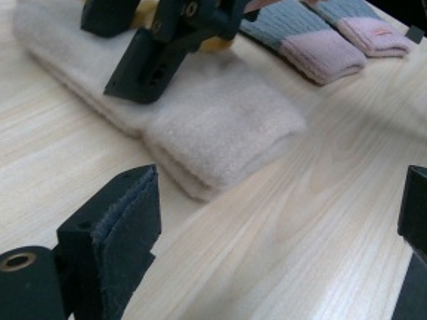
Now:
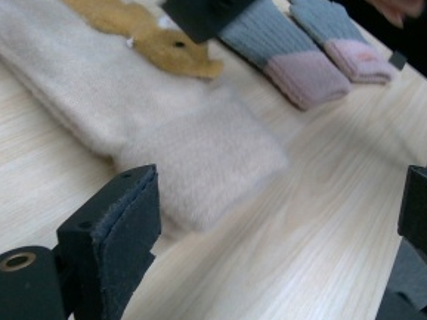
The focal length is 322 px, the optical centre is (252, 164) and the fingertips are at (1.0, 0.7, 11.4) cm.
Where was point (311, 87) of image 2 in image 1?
[325, 62]
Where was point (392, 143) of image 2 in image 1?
[412, 115]
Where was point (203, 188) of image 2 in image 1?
[223, 146]
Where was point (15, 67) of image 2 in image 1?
[50, 64]
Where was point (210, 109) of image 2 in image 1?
[226, 80]
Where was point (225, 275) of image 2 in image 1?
[255, 233]
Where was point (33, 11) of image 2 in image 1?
[58, 12]
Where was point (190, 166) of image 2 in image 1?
[210, 128]
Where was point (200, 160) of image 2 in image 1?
[218, 123]
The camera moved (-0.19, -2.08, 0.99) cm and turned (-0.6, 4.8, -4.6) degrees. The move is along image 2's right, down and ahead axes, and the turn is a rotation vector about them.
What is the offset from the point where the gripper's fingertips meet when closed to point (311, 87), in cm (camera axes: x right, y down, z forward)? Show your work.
Same point in image 1: (325, 62)
Lens distortion: small
Without the rotation = (325, 62) rotated by (0.6, -4.8, 4.6) degrees = (305, 65)
Parallax in y = 65 - 87 = -22 px
Pixels from centre = 65 - 164 = -99 px
Depth = (focal length * move down - pixels from centre * move ahead) / parallax = (322 * (-2.08) - (-99) * 0.99) / (-22) = (-669.76 - (-98.01)) / (-22) = -571.75 / (-22) = 26.0 cm
Right of the camera = (x - centre x) * depth / focal length = (311 - 252) * 26.0 / 322 = 4.8 cm
Down from the camera = (y - centre y) * depth / focal length = (87 - 164) * 26.0 / 322 = -6.2 cm
Offset = (right, down, depth) - fingertips = (4.8, -6.2, 26.0) - (1.0, 0.7, 11.4) = (3.8, -6.9, 14.6) cm
Would the fingertips close on that exact spot? no
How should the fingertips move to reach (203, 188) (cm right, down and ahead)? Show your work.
Same point in image 1: (223, 146)
Lens distortion: small
Without the rotation = (223, 146) rotated by (0.6, -4.8, 4.6) degrees = (197, 139)
Parallax in y = 139 - 188 = -49 px
Pixels from centre = 139 - 164 = -25 px
Depth = (focal length * move down - pixels from centre * move ahead) / parallax = (322 * (-2.08) - (-25) * 0.99) / (-49) = (-669.76 - (-24.75)) / (-49) = -645.01 / (-49) = 13.2 cm
Right of the camera = (x - centre x) * depth / focal length = (203 - 252) * 13.2 / 322 = -2.0 cm
Down from the camera = (y - centre y) * depth / focal length = (188 - 164) * 13.2 / 322 = 1.0 cm
Offset = (right, down, depth) - fingertips = (-2.0, 1.0, 13.2) - (1.0, 0.7, 11.4) = (-3.0, 0.3, 1.8) cm
Would the fingertips close on that exact spot? no
